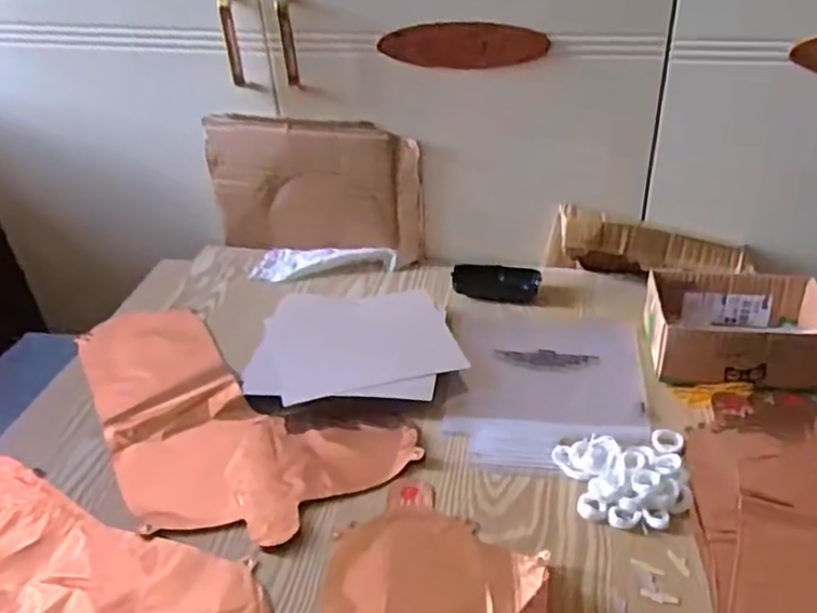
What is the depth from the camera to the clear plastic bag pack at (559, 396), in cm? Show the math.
Opposite edges: (442, 422), (651, 424)
Real size across the line of sight ≈ 22.0 cm
Size in pixels = √((651 − 442)² + (424 − 422)²) = 209 px
Focal length ≈ 690 px
Distance = focal length × real size ÷ size in pixels = 690 × 22.0 ÷ 209 = 72.6 cm
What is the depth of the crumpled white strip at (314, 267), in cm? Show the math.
Opposite edges: (252, 268), (396, 259)
Real size across the line of sight ≈ 18.7 cm
Size in pixels = √((396 − 252)² + (268 − 259)²) = 144 px
Distance = focal length × real size ÷ size in pixels = 690 × 18.7 ÷ 144 = 89.6 cm
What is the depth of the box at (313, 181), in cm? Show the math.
Opposite edges: (211, 184), (423, 195)
Real size across the line of sight ≈ 27.6 cm
Size in pixels = √((423 − 211)² + (195 − 184)²) = 212 px
Distance = focal length × real size ÷ size in pixels = 690 × 27.6 ÷ 212 = 89.8 cm
